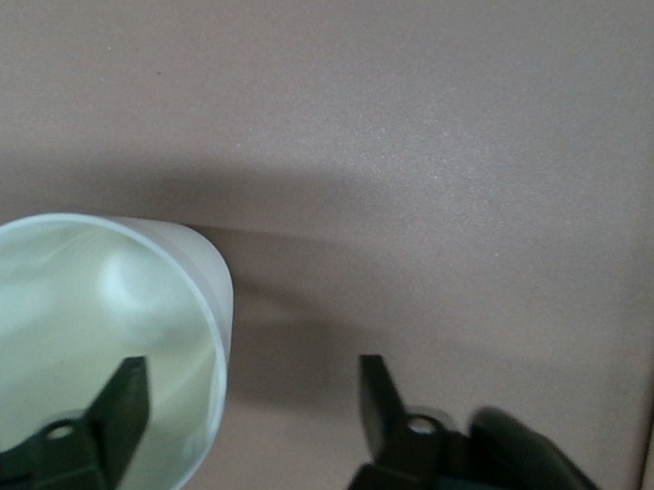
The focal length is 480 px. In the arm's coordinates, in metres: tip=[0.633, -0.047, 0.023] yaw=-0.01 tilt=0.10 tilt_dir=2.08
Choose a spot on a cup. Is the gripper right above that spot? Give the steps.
Cup: at (30, 319)
Spot straight below the gripper: (257, 346)
Offset right in the image ≈ -0.064 m
Offset up in the image ≈ 0.024 m
Image right, in the arm's axes = (cos(yaw), sin(yaw)) = (cos(-0.01), sin(-0.01)) = (1.000, -0.010)
Image up, in the arm's axes = (-sin(yaw), cos(yaw)) = (0.010, 1.000)
Move = offset right × image right + offset up × image up = -0.064 × (1.000, -0.010) + 0.024 × (0.010, 1.000) = (-0.064, 0.025) m
Goal = tip + move = (0.633, -0.047) + (-0.064, 0.025) = (0.569, -0.022) m
Length of the move = √((-0.064)² + 0.025²) = 0.069 m
Lined up (within 0.02 m)? 0.069 ≥ 0.02, so no
